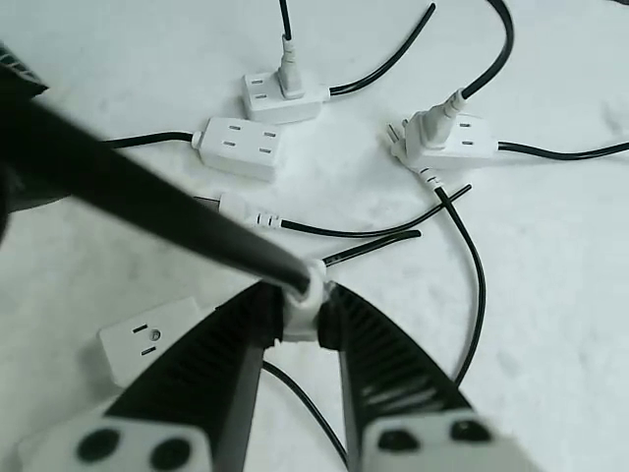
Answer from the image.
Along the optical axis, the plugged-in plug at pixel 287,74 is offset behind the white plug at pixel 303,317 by 6 in.
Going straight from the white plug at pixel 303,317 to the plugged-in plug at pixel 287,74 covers 7 in.
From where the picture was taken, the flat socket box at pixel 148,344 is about 8 in away.
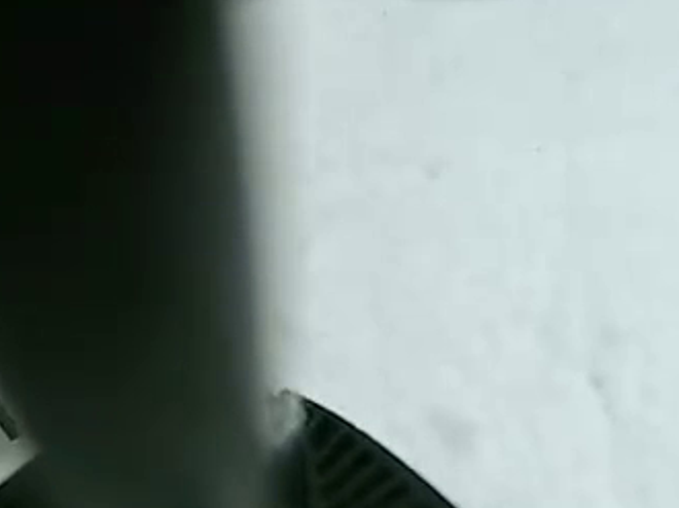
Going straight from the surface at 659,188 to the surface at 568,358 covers 3 in.
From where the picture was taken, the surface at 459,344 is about 10 in away.
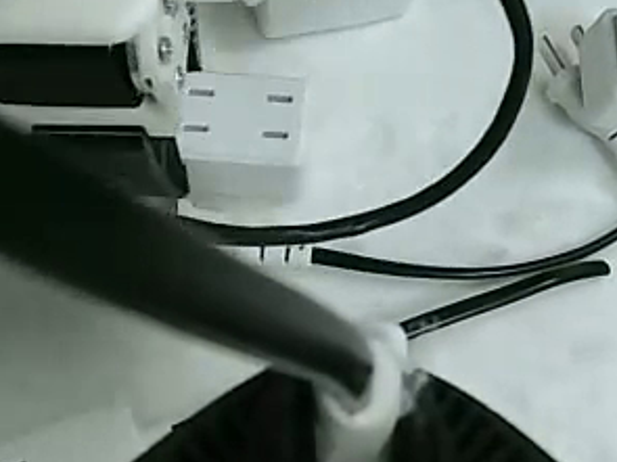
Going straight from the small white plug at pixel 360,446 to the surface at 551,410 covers 5 in.
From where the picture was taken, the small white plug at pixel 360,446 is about 5 in away.
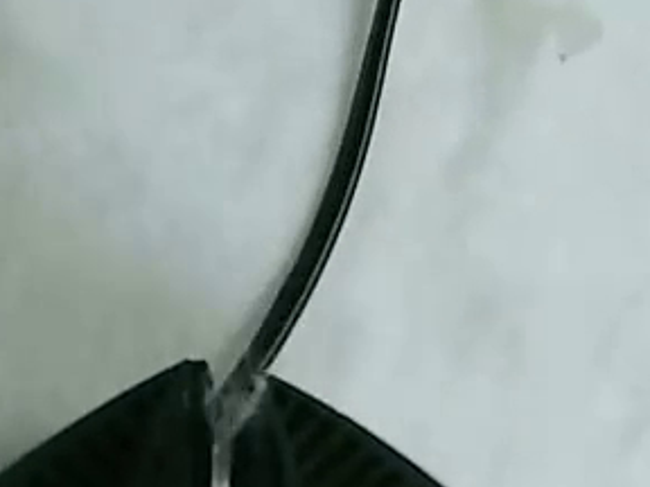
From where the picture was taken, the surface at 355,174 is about 6 in away.
